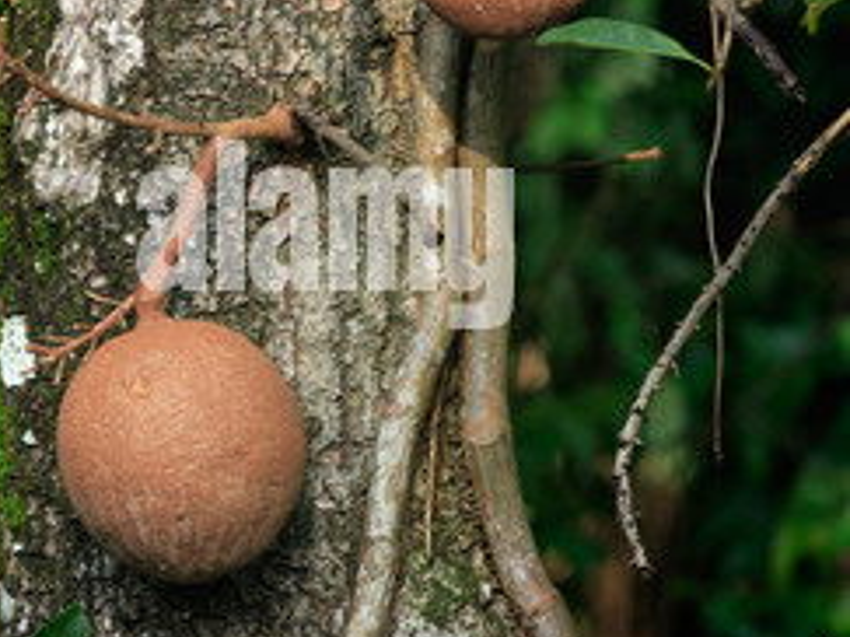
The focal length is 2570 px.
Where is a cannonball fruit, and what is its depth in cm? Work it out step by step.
Location: (180, 449)
Edges: (141, 306), (215, 579)
Size in the image = √((215 - 141)² + (579 - 306)²) = 283 px
Physical size ≈ 17.7 cm
Distance = focal length × physical size / size in the image = 2570 × 17.7 / 283 = 160.7 cm
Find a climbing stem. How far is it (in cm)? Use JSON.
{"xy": [533, 596], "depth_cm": 174.2}
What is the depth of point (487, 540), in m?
1.754
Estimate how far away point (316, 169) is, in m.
1.742
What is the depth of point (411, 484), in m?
1.720
